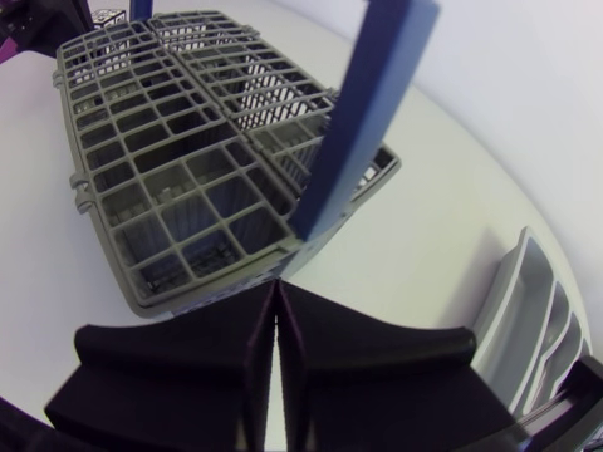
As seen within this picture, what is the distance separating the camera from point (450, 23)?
15.10 inches

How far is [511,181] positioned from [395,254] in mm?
397

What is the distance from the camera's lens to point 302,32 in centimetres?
48.6

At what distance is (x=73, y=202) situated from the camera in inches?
7.61

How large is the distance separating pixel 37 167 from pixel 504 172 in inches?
28.69

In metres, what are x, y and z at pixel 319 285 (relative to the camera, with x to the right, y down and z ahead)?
(0.015, 0.049, 0.233)

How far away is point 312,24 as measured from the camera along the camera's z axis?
20.77 inches

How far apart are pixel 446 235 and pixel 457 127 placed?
11.45 inches

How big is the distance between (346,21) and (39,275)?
686 mm

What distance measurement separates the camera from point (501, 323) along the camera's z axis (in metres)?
0.274

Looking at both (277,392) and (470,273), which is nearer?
(277,392)

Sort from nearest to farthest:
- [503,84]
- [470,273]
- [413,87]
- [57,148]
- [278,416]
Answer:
[278,416], [57,148], [470,273], [503,84], [413,87]

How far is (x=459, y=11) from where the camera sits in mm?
357

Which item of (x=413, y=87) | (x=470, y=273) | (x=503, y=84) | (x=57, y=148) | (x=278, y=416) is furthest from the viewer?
(x=413, y=87)

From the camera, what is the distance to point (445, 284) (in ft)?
0.905

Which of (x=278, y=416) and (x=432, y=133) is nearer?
(x=278, y=416)

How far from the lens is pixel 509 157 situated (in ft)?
1.528

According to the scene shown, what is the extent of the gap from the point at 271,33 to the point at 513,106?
0.485 m

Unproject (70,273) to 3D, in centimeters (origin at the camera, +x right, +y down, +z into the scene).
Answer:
(-17.9, 4.0, 16.8)

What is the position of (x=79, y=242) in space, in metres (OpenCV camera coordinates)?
(-0.179, 0.017, 0.182)

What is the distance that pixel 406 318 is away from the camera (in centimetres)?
24.2

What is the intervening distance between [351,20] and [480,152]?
1.276 feet

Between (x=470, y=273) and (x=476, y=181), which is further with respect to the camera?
(x=476, y=181)
